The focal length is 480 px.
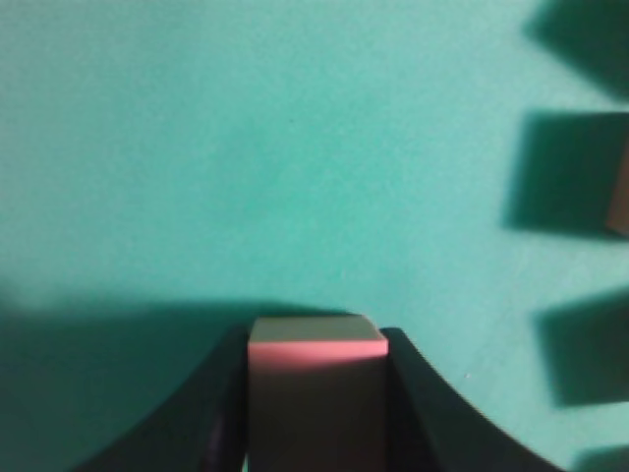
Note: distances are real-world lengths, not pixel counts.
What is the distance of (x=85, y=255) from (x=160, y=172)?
30 millimetres

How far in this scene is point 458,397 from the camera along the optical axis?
0.085 m

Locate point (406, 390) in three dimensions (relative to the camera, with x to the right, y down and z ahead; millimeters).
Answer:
(17, 32, 89)

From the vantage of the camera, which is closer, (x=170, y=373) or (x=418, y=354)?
(x=418, y=354)

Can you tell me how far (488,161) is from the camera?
123 millimetres

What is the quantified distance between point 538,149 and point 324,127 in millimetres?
54

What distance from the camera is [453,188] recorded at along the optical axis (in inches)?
4.88

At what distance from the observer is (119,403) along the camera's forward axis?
0.445ft

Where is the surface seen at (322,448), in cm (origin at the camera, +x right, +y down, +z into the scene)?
(0.1, 4.8, 10.1)

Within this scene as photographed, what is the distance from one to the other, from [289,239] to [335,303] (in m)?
0.022

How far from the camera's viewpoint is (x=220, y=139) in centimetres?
12.1

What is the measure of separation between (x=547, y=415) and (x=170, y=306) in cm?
10.9

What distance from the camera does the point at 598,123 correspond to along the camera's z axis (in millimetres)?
121

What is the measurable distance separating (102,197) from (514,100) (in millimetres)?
106

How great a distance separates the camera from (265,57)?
11.8 centimetres

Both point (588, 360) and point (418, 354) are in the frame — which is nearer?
point (418, 354)

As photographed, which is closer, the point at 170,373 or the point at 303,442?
the point at 303,442

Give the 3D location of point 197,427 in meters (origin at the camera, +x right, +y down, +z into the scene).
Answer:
(-0.019, 0.032, 0.075)

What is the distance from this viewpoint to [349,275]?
5.05 inches

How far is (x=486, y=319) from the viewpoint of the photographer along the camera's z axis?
5.16 inches

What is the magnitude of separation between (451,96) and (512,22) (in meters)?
0.022
